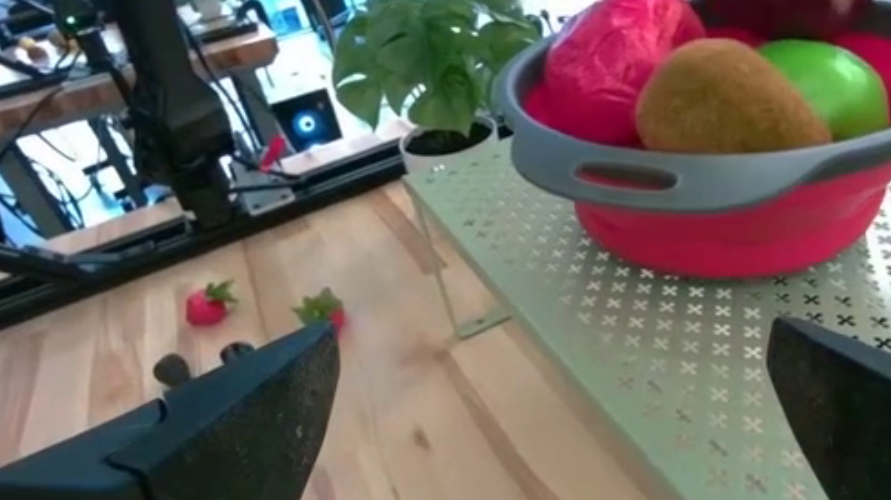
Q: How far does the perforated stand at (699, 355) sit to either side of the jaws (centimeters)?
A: Right by 6.0 cm
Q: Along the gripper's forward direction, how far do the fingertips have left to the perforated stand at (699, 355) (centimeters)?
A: Roughly 10.1 cm
